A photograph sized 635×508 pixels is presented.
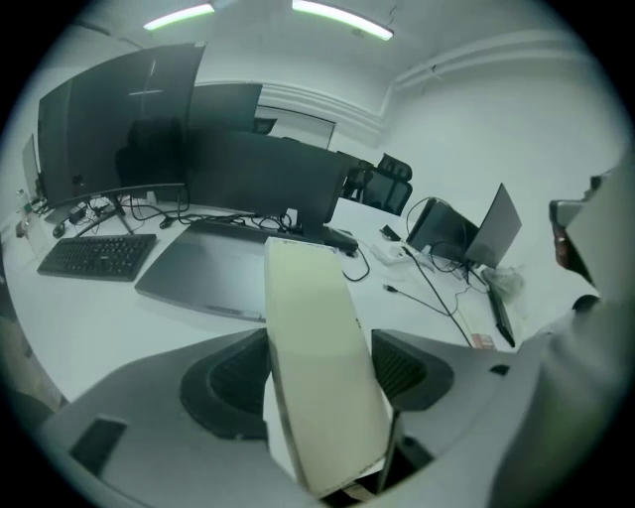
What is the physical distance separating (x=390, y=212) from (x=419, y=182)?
1.065 meters

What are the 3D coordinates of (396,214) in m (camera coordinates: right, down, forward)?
(0.728, -0.381, 1.314)

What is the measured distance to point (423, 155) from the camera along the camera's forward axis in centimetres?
167.0

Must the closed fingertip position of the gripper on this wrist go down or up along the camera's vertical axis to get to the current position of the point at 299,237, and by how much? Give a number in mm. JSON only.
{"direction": "up", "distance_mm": 100}

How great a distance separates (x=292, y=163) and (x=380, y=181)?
1080mm

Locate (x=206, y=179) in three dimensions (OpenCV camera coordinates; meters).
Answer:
(-0.354, -0.236, 0.372)

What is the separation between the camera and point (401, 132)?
2098 mm

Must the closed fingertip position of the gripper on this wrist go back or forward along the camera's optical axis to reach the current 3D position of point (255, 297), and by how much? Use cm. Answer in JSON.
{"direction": "forward", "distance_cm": 12.3}

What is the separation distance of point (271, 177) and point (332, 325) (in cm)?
44.6

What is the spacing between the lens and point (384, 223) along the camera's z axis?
2.901 ft

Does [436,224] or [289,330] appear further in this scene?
[436,224]

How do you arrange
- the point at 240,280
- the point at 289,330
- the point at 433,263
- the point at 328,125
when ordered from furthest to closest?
the point at 328,125 > the point at 433,263 > the point at 240,280 > the point at 289,330

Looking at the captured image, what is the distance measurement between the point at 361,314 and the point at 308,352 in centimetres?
25.4

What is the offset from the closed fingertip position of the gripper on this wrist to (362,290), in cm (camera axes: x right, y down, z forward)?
(9.6, 3.4, 24.2)

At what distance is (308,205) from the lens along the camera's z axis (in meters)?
0.470

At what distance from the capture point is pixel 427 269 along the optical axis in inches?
22.10

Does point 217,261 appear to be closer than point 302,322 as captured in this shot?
No

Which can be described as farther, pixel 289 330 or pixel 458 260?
pixel 458 260

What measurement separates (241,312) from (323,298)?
0.178 m

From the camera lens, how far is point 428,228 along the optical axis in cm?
56.5

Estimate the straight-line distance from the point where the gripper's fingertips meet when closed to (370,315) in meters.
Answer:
0.224

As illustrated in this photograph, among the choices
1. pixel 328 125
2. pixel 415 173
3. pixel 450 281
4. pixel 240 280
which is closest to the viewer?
pixel 240 280

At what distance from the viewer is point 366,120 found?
2.321 m

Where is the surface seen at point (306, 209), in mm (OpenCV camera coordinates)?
(-46, -147, 478)

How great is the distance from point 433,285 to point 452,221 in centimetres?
32.8

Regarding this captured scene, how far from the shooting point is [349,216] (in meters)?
0.779

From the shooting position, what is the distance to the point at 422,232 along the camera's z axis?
0.578m
